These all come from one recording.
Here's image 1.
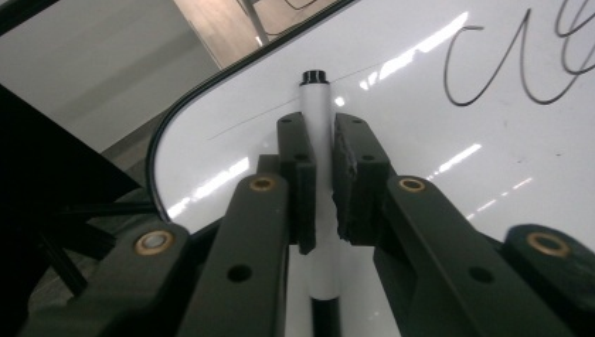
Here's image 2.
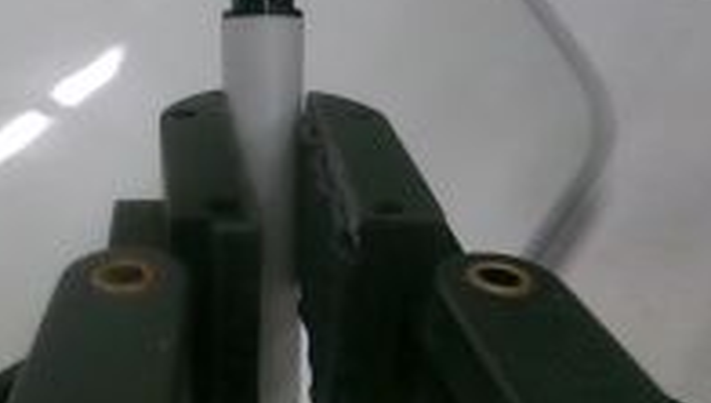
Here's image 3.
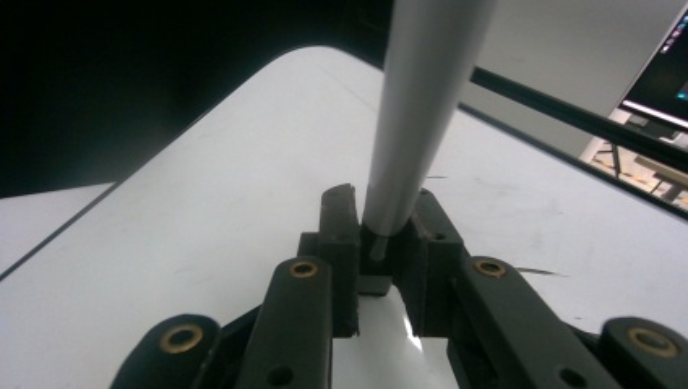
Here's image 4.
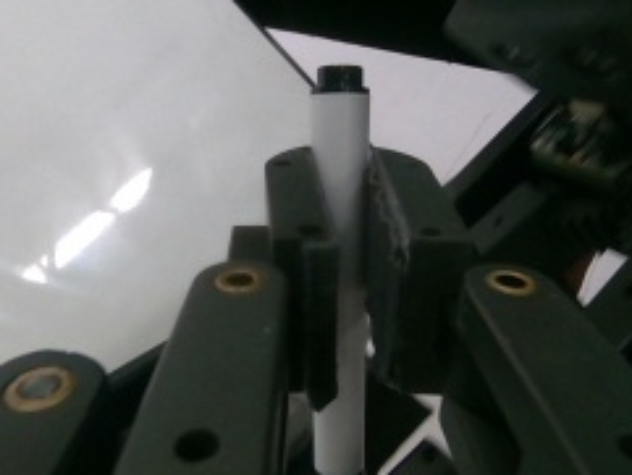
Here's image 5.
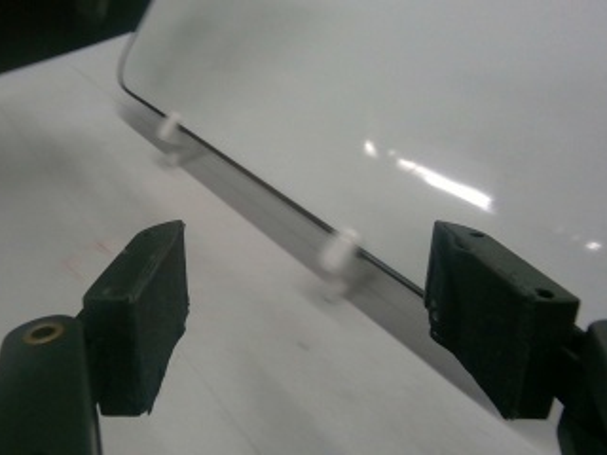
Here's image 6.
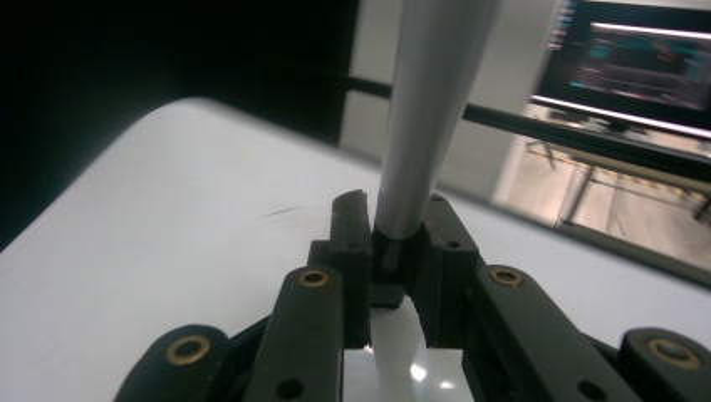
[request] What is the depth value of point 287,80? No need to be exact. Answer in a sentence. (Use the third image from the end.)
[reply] Its depth is about 272 mm.
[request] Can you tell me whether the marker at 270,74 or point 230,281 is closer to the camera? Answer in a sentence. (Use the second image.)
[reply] I'd say point 230,281.
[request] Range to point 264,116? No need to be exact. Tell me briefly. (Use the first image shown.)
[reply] Depth: 111 mm.
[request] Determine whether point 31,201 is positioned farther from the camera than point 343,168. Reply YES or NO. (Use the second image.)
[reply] YES
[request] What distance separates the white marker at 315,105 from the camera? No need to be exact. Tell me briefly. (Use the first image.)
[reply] Somewhere near 101 mm.
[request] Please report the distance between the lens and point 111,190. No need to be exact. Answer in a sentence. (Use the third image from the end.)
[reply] Its depth is about 207 mm.
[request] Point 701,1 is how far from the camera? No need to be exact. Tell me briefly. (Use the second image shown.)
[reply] Roughly 505 mm from the viewpoint.
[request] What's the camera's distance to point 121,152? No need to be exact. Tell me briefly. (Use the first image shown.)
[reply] Around 1610 mm.
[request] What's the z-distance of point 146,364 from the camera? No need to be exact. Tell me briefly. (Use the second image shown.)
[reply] Looks like 65 mm.
